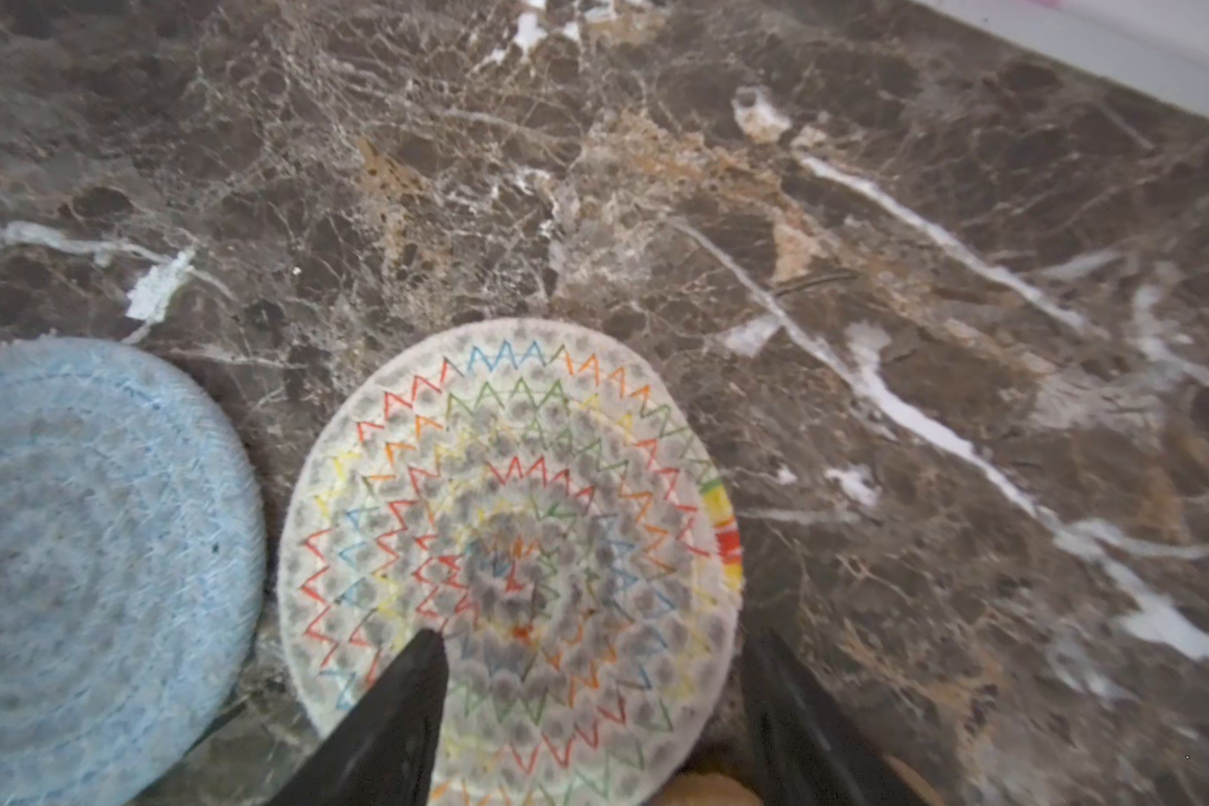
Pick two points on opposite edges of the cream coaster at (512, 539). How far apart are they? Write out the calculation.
Physical span ≈ 10.5 cm
Edges: (278, 561), (741, 561)
Span in pixels = 741 − 278 = 463 px
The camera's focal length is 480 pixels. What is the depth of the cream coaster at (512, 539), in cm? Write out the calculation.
Distance = focal length × physical span / span in pixels = 480 × 10.5 / 463 = 10.9 cm
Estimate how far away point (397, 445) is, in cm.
11.2
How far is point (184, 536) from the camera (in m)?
0.110
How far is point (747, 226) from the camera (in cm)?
12.4
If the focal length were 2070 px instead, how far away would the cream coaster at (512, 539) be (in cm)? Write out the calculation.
Distance = focal length × physical span / span in pixels = 2070 × 10.5 / 463 = 46.9 cm
